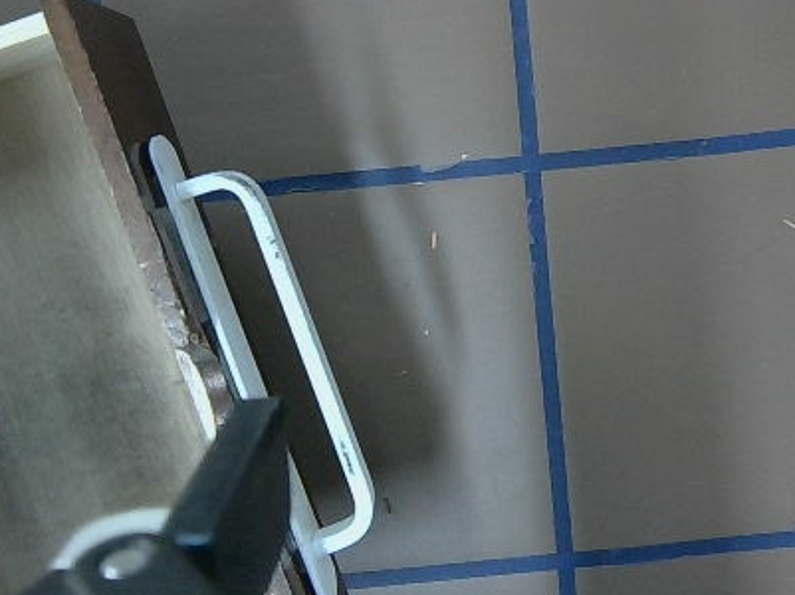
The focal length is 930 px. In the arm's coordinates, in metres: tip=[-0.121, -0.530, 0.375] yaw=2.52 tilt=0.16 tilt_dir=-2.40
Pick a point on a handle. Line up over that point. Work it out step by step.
Handle: pixel (316, 542)
Spot straight below the gripper: (513, 228)
Gap right in the picture ≈ -0.089 m
Gap up in the picture ≈ -0.119 m
Picture right, in the arm's axes = (cos(yaw), sin(yaw)) = (cos(2.52), sin(2.52)) = (-0.813, 0.582)
Picture up, in the arm's axes = (-sin(yaw), cos(yaw)) = (-0.582, -0.813)
Move = gap right · picture right + gap up · picture up = -0.089 · (-0.813, 0.582) + (-0.119) · (-0.582, -0.813) = (0.142, 0.045) m
Target = tip + move = (-0.121, -0.530) + (0.142, 0.045) = (0.021, -0.485) m
Distance to move = √(0.142² + 0.045²) = 0.149 m
Lined up before moving (within 0.02 m)? 0.149 ≥ 0.02, so no
